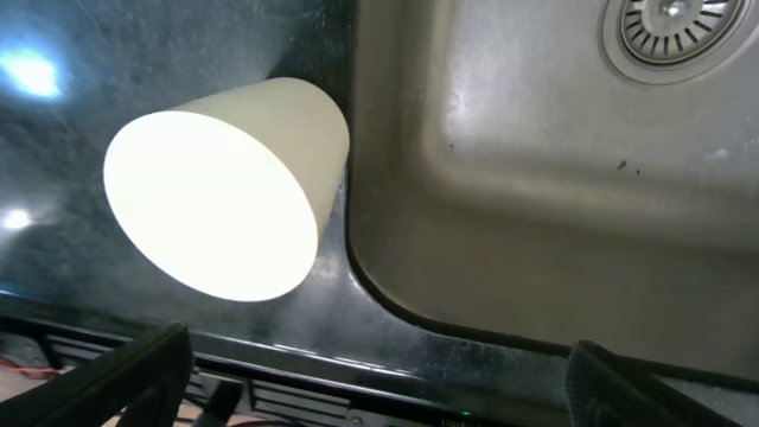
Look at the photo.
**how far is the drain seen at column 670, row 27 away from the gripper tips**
36.2 centimetres

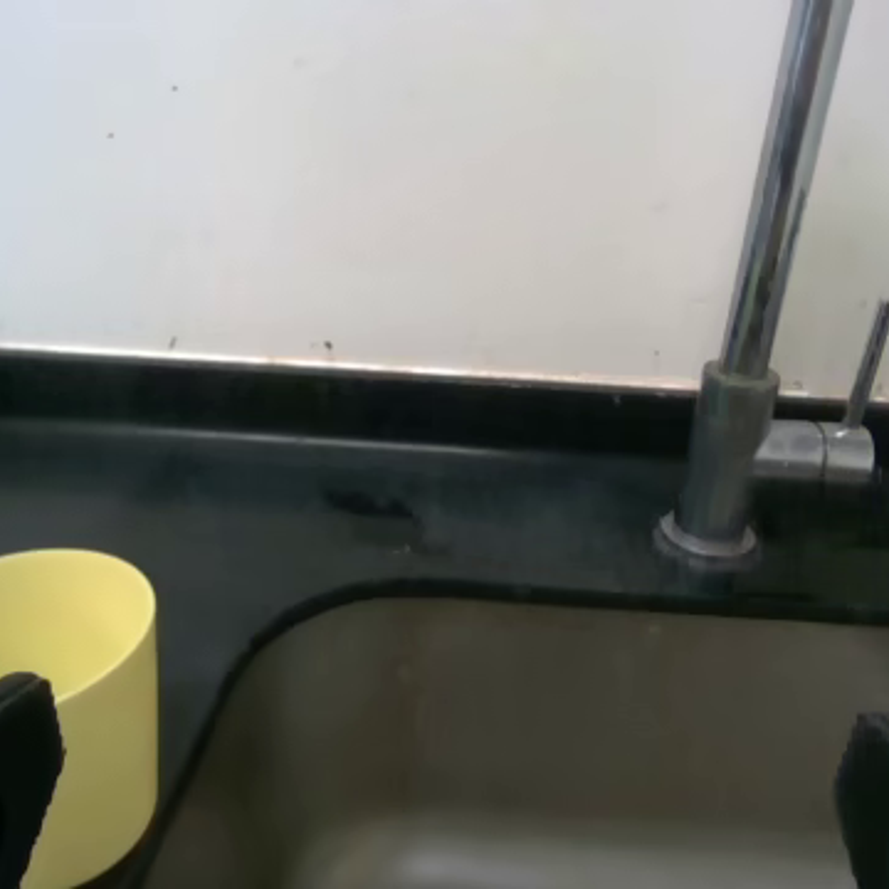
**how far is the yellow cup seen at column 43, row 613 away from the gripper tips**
21.9 centimetres

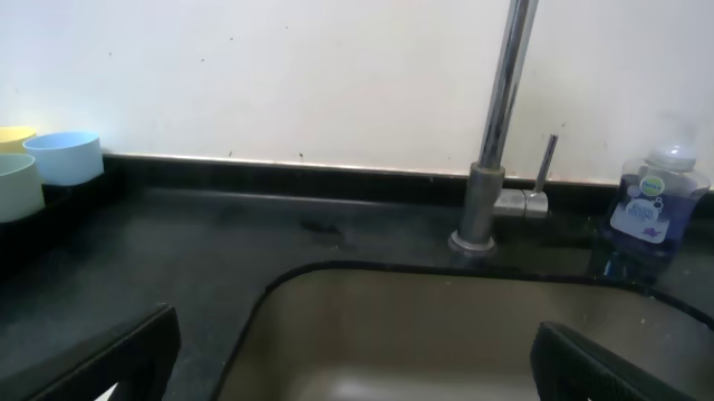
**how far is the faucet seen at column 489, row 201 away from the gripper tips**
33.3 centimetres

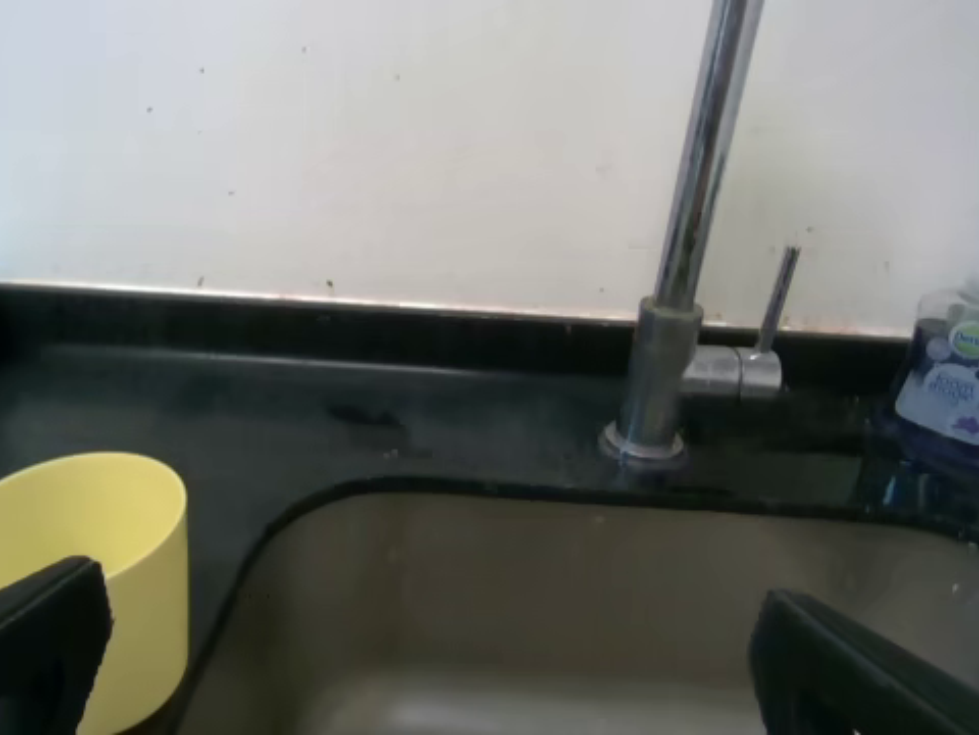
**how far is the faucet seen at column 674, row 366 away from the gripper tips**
33.3 centimetres

